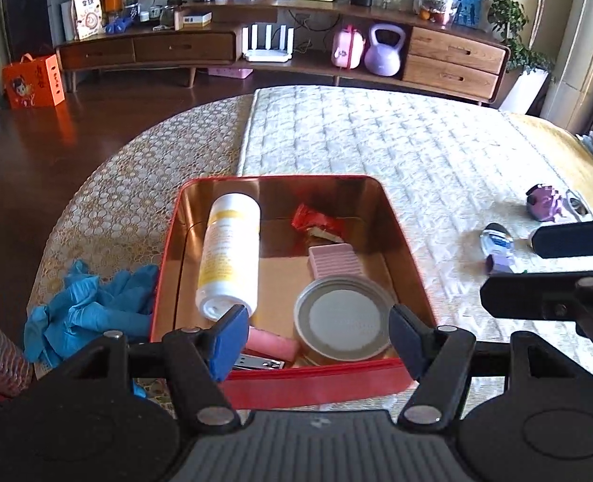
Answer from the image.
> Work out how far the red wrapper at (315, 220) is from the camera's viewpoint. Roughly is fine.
32 centimetres
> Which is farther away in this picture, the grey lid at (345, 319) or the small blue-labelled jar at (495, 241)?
The small blue-labelled jar
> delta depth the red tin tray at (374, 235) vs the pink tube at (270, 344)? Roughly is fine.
9 centimetres
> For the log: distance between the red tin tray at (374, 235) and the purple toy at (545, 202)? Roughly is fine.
24 centimetres
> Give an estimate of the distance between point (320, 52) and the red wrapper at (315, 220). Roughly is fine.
174 centimetres
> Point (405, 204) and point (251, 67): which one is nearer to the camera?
Point (405, 204)
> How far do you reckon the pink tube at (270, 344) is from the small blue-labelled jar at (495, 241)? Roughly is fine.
26 centimetres
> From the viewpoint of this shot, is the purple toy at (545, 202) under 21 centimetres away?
No
